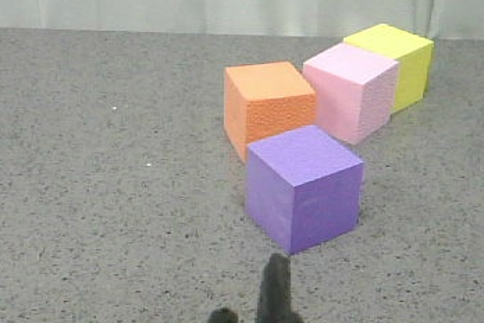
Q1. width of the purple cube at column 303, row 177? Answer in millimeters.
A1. About 89 millimeters

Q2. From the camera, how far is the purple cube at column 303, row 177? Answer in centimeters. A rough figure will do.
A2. About 45 centimeters

